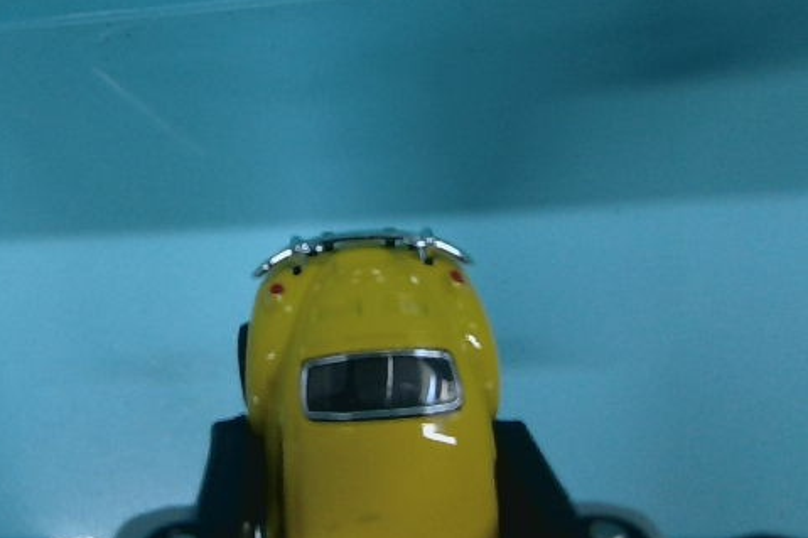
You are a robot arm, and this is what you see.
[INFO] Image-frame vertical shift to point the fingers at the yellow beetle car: up
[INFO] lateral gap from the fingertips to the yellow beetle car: 0.2cm to the left
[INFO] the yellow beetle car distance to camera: 13.2cm
